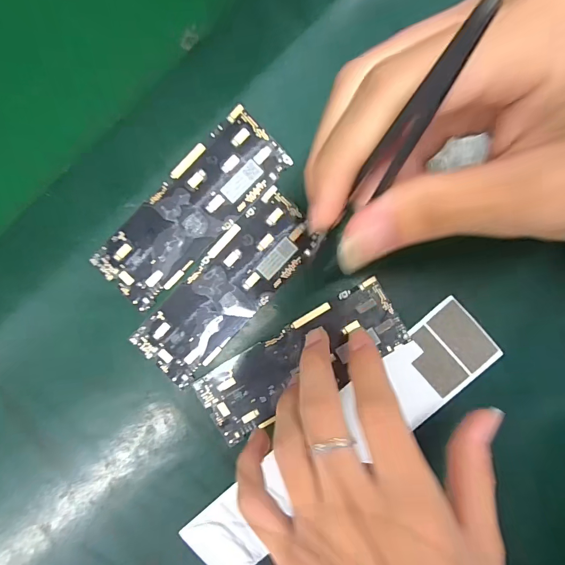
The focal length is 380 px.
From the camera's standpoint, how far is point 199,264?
22.7 centimetres

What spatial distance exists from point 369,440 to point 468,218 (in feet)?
0.326

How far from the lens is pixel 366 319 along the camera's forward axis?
0.227 meters

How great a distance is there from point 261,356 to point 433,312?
10.4 centimetres

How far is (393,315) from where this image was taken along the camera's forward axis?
22.8cm

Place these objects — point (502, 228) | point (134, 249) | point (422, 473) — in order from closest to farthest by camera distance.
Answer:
1. point (502, 228)
2. point (422, 473)
3. point (134, 249)

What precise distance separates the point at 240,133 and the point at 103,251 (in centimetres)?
10.5

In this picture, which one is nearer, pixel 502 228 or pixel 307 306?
pixel 502 228

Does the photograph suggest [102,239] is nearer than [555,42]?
No

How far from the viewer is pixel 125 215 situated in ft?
0.740

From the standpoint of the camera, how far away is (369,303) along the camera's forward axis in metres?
0.228

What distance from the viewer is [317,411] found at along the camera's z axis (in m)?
0.181

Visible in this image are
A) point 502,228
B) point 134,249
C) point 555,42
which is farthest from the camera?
point 134,249

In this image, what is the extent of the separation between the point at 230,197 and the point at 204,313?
70mm

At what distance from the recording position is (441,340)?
0.229 meters

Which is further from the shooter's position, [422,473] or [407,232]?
[422,473]

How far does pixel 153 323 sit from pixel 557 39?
206 mm

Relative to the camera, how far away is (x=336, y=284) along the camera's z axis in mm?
229

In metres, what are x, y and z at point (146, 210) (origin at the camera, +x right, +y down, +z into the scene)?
(-0.081, -0.041, 0.226)

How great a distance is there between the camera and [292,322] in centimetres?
22.7

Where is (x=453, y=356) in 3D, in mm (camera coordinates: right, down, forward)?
(99, 45, 229)

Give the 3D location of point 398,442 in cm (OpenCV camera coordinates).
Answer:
(5.0, 7.1, 16.6)
